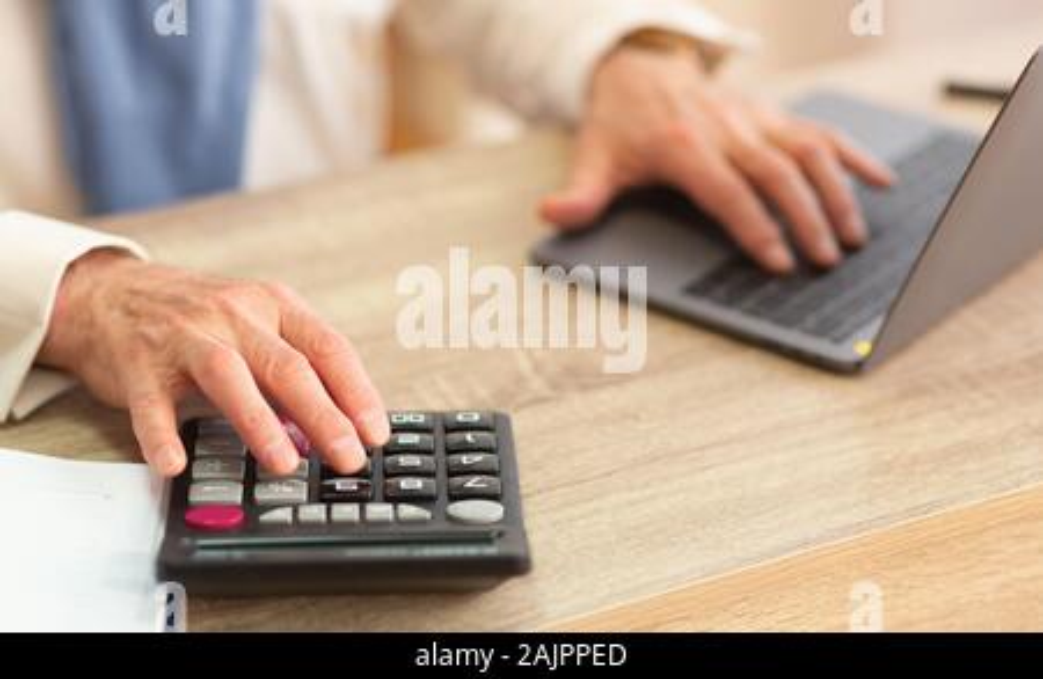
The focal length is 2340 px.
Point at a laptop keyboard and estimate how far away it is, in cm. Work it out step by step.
Position in the image: (861, 267)
Opposite edges: (761, 318), (974, 147)
Apparent span = √((974 - 761)² + (318 - 147)²) = 273 px
Real span ≈ 14.9 cm
Distance from the camera = focal length × real span / apparent span = 2340 × 14.9 / 273 = 127.7 cm
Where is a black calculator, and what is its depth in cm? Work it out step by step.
Position in the image: (353, 517)
Opposite edges: (168, 527), (520, 499)
Apparent span = √((520 - 168)² + (527 - 499)²) = 353 px
Real span ≈ 14.9 cm
Distance from the camera = focal length × real span / apparent span = 2340 × 14.9 / 353 = 98.8 cm
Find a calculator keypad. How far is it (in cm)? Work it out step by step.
Position in the image: (358, 499)
Opposite edges: (188, 492), (499, 469)
Apparent span = √((499 - 188)² + (492 - 469)²) = 312 px
Real span ≈ 13.5 cm
Distance from the camera = focal length × real span / apparent span = 2340 × 13.5 / 312 = 101.2 cm
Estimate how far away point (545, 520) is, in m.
1.04
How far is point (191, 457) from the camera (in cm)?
104.2
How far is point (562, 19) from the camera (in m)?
1.57
